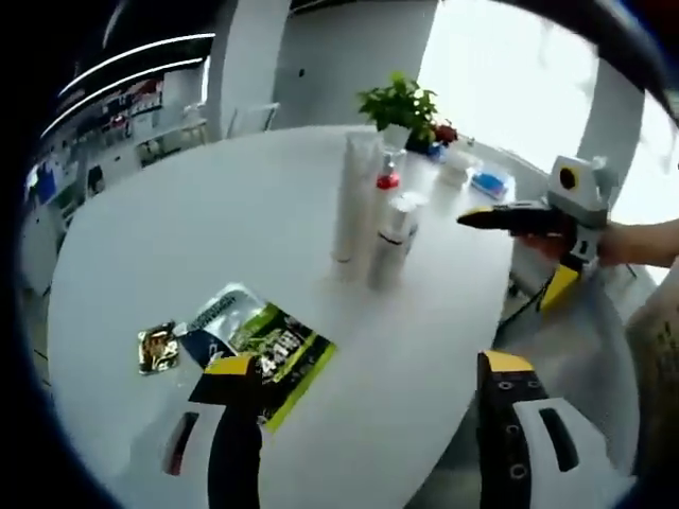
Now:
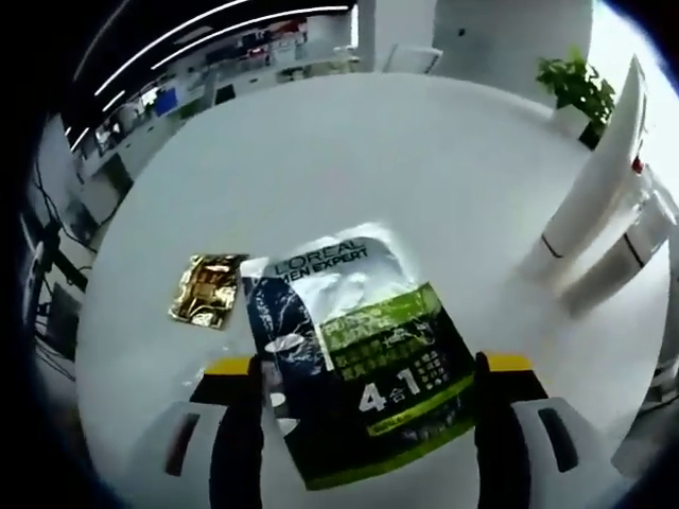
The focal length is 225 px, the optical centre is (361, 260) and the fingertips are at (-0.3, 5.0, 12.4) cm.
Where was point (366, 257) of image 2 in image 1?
[235, 301]
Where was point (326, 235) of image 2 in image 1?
[212, 297]
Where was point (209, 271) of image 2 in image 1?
[155, 338]
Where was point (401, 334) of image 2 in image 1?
[266, 331]
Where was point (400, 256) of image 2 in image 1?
[253, 295]
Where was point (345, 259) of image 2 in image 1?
[225, 306]
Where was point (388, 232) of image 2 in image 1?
[244, 284]
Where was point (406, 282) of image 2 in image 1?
[259, 306]
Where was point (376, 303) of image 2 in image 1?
[248, 322]
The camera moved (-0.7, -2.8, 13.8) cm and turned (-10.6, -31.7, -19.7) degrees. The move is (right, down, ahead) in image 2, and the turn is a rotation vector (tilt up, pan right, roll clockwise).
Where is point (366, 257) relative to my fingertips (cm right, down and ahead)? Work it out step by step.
In image 1: (235, 301)
Lens distortion: noticeable, but triangulation still works here
Without the rotation = (235, 301) rotated by (10.6, 31.7, 19.7) degrees = (370, 237)
Shift in y = 237 - 257 = -20 px
Pixels from centre = 237 - 260 = -23 px
Depth = (focal length * move down - pixels from centre * move ahead) / shift = (225 * (-2.8) - (-23) * 13.8) / (-20) = (-630 - (-317.4)) / (-20) = -312.6 / (-20) = 15.6 cm
Right of the camera = (x - centre x) * depth / focal length = (366 - 361) * 15.6 / 225 = 0.3 cm
Down from the camera = (y - centre y) * depth / focal length = (257 - 260) * 15.6 / 225 = -0.2 cm
Offset = (right, down, depth) - fingertips = (0.3, -0.2, 15.6) - (-0.3, 5.0, 12.4) = (0.6, -5.2, 3.2) cm
Between the fingers? no
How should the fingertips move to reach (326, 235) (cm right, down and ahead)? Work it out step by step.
In image 1: (212, 297)
Lens distortion: too large to triangulate
Depth by eye ≈ 17.6 cm
Right of the camera = (x - centre x) * depth / focal length = (326 - 361) * 17.6 / 225 = -2.7 cm
Down from the camera = (y - centre y) * depth / focal length = (235 - 260) * 17.6 / 225 = -2.0 cm
Offset = (right, down, depth) - fingertips = (-2.7, -2.0, 17.6) - (-0.3, 5.0, 12.4) = (-2.4, -7.0, 5.2) cm
Between the fingers? no
